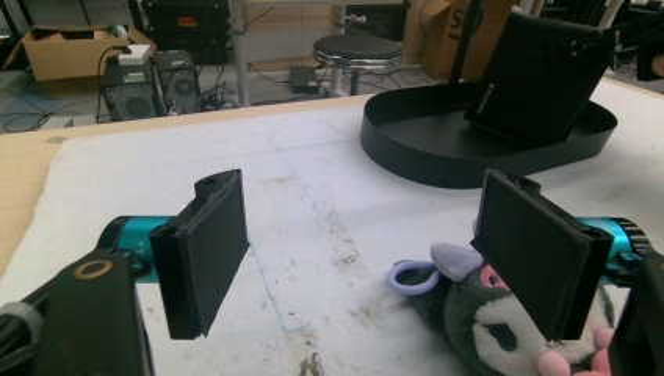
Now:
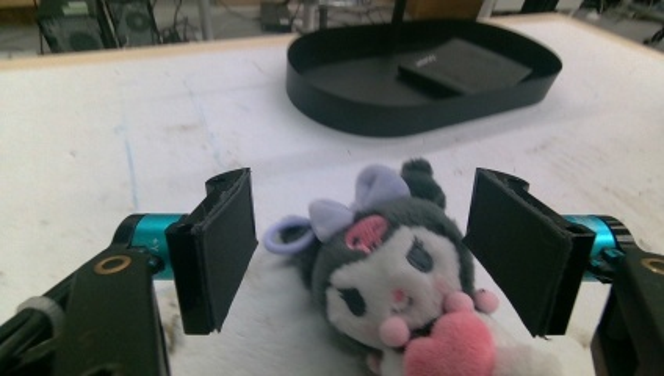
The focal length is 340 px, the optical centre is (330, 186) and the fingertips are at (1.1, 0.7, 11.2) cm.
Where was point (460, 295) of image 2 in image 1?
[608, 330]
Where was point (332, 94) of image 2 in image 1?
[408, 147]
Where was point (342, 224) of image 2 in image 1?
[476, 265]
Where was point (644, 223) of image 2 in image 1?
out of view
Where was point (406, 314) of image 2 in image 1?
[560, 348]
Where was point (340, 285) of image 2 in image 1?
[488, 321]
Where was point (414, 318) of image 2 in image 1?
[569, 353]
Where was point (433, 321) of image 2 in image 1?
[590, 356]
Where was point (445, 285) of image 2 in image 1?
[593, 321]
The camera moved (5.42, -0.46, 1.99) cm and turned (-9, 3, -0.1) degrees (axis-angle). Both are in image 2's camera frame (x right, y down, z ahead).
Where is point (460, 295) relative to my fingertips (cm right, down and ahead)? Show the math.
Match in image 1: (608, 330)
Lens distortion: small
With the camera's turn undone = (608, 330) rotated by (9, -3, 0.1) degrees = (567, 267)
Shift in x = 567 − 460 = 107 px
Pixels from centre = 567 − 330 = 237 px
Depth = (focal length × move right − pixels from centre × move ahead) ÷ shift = (340 × 5.42 − 237 × 1.99) ÷ 107 = (1842.8 − 471.63) ÷ 107 = 1371.17 ÷ 107 = 12.8 cm
Right of the camera = (x − centre x) × depth ÷ focal length = (460 − 330) × 12.8 ÷ 340 = 4.9 cm
Down from the camera = (y − centre y) × depth ÷ focal length = (295 − 186) × 12.8 ÷ 340 = 4.1 cm
From the fingertips = (right, down, depth) − fingertips = (4.9, 4.1, 12.8) − (1.1, 0.7, 11.2) = (3.8, 3.4, 1.6) cm
Would the fingertips close on that exact spot? no
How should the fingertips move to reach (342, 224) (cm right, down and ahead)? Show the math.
Match in image 1: (476, 265)
Lens distortion: small
With the camera's turn undone = (476, 265) rotated by (9, -3, 0.1) degrees = (452, 209)
Shift in x = 452 − 342 = 110 px
Pixels from centre = 452 − 330 = 122 px
Depth = (focal length × move right − pixels from centre × move ahead) ÷ shift = (340 × 5.42 − 122 × 1.99) ÷ 110 = (1842.8 − 242.78) ÷ 110 = 1600.02 ÷ 110 = 14.5 cm
Right of the camera = (x − centre x) × depth ÷ focal length = (342 − 330) × 14.5 ÷ 340 = 0.5 cm
Down from the camera = (y − centre y) × depth ÷ focal length = (224 − 186) × 14.5 ÷ 340 = 1.6 cm
From the fingertips = (right, down, depth) − fingertips = (0.5, 1.6, 14.5) − (1.1, 0.7, 11.2) = (-0.6, 0.9, 3.3) cm
Would the fingertips close on that exact spot? no
